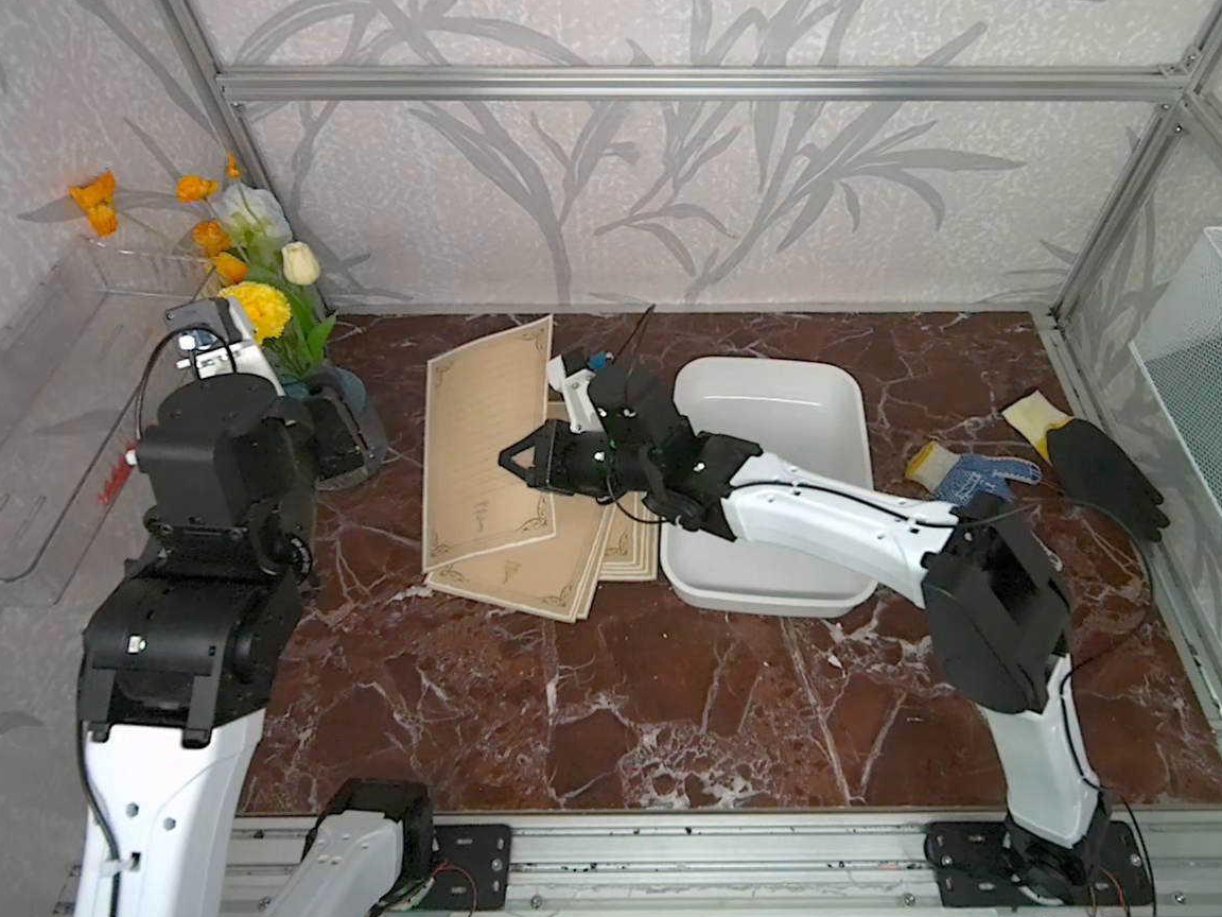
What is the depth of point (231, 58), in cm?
94.8
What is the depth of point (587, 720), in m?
0.847
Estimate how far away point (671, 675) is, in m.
0.877
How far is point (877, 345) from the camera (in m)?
1.192
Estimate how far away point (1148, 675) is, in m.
0.876
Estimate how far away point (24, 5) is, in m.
0.704
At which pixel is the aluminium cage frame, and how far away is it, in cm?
(1181, 89), 95.7 cm
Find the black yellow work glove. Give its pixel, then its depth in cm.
(1117, 497), 100.6 cm
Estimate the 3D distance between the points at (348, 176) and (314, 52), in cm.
17.9
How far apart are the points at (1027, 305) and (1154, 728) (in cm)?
65.0
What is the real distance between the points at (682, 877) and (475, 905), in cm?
19.6
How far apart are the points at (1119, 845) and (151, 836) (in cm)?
82.9
